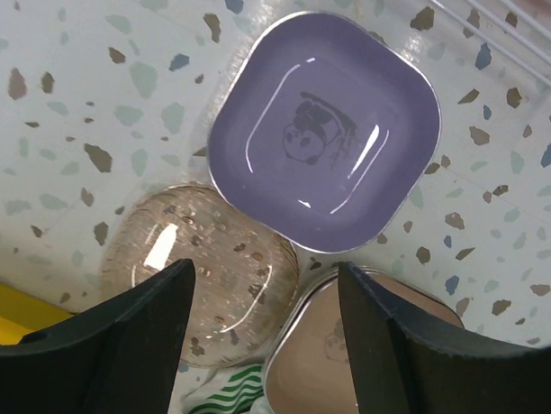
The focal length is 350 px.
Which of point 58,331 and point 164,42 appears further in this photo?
point 164,42

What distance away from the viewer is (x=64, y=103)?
0.254m

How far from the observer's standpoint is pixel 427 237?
297 millimetres

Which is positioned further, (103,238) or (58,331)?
(103,238)

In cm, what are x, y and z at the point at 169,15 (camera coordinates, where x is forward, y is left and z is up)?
(24.5, 7.4, 13.3)

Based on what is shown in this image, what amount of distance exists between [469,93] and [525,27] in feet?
0.206

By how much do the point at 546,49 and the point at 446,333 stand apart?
0.301 metres

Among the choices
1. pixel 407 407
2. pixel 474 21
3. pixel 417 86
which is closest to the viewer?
pixel 407 407

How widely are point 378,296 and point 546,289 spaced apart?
315 mm

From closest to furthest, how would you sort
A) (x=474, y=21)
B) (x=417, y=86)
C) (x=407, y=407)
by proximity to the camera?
(x=407, y=407) → (x=417, y=86) → (x=474, y=21)

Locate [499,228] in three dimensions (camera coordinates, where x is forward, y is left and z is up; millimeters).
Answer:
(300, -197, -19)

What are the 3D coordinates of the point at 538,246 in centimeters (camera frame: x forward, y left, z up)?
(30.7, -23.8, -3.6)

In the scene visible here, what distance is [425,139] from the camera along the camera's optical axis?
25.1 centimetres

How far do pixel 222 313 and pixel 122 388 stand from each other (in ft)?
0.733

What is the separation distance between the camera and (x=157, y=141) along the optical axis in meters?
0.264

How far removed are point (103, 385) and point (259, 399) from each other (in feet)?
0.881

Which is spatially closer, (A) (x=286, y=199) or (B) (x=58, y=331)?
(B) (x=58, y=331)

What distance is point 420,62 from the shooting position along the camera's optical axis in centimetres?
26.4

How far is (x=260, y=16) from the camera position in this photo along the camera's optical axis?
249 millimetres

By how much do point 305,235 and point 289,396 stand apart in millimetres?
136

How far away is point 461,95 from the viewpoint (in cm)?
27.1

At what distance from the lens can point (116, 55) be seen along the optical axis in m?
0.249

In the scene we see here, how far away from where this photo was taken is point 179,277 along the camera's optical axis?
4.98 inches
